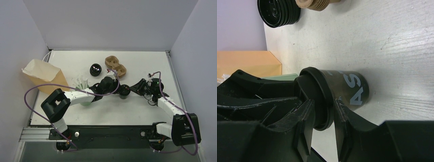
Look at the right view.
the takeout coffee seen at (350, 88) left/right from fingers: 3.7 centimeters to the right
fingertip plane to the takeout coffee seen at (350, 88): 2.6 centimeters
